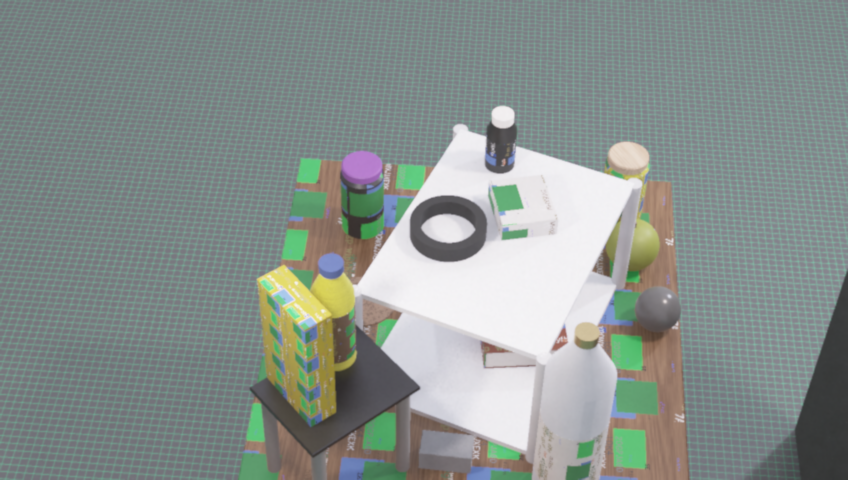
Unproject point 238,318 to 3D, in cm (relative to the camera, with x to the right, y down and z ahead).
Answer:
(-37.8, 16.0, 298.8)

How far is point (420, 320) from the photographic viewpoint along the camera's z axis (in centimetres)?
213.4

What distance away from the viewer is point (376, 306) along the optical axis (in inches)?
84.98

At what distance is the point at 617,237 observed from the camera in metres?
2.182

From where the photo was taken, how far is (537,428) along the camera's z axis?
1.916 meters

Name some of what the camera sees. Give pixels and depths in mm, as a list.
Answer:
- box [297,345]: 1705 mm
- ball [657,309]: 2091 mm

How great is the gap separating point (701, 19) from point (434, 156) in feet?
2.806

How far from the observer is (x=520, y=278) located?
75.65 inches

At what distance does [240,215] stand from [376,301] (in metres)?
1.347

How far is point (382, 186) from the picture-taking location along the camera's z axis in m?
2.201

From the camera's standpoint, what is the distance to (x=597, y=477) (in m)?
1.901

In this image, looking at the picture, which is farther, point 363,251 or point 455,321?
point 363,251

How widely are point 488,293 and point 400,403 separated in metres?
0.185

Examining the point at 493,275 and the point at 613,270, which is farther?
the point at 613,270

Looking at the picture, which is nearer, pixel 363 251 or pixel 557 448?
pixel 557 448

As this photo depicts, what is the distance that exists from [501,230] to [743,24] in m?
1.945

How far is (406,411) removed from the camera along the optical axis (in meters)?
1.866

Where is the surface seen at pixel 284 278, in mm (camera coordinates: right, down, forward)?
(-163, 45, 1717)
